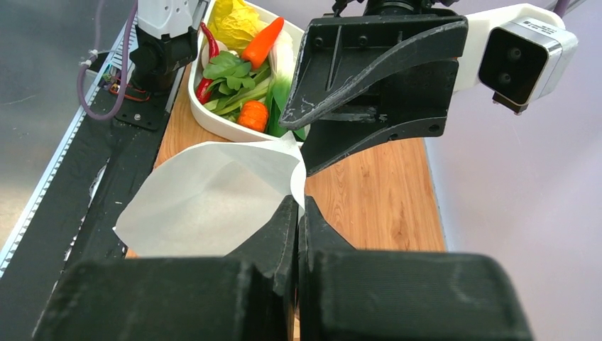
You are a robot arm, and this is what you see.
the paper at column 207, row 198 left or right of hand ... left
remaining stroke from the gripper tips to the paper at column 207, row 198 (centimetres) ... 2.0
